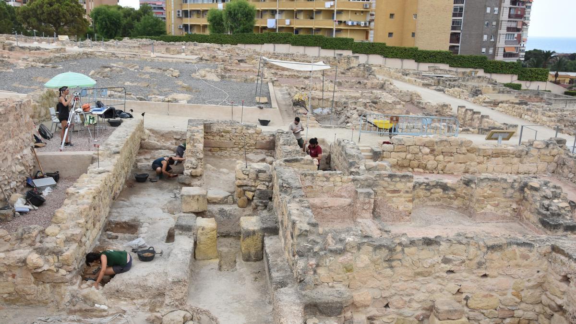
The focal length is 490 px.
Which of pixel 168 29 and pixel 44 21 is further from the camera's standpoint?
pixel 168 29

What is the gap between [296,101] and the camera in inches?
869

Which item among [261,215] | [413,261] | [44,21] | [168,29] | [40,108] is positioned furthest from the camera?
[168,29]

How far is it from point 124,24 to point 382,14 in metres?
34.9

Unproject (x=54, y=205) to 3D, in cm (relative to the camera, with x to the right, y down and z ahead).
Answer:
(-418, 77, 885)

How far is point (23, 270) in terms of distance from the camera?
6.94 m

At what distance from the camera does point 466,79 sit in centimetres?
4369

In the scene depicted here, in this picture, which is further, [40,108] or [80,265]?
[40,108]

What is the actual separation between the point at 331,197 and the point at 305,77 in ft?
81.4

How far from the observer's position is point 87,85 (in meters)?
12.0

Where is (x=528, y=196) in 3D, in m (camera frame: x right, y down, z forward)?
(5.16, 0.73, 10.59)

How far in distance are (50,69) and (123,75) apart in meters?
3.55

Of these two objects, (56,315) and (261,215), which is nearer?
(56,315)

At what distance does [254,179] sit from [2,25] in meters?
54.6

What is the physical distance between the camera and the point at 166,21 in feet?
245

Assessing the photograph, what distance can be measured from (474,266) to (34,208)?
23.8 feet

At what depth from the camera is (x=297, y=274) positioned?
22.2ft

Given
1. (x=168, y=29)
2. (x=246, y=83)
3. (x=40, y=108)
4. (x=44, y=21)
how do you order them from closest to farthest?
(x=40, y=108), (x=246, y=83), (x=44, y=21), (x=168, y=29)

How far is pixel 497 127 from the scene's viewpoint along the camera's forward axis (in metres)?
19.7

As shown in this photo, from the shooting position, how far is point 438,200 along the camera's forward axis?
1137 centimetres

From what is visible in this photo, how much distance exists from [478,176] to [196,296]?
6.87 metres

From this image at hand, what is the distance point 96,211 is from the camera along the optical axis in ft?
28.2

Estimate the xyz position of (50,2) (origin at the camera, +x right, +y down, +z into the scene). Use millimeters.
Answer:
(-26295, -17671, 54562)
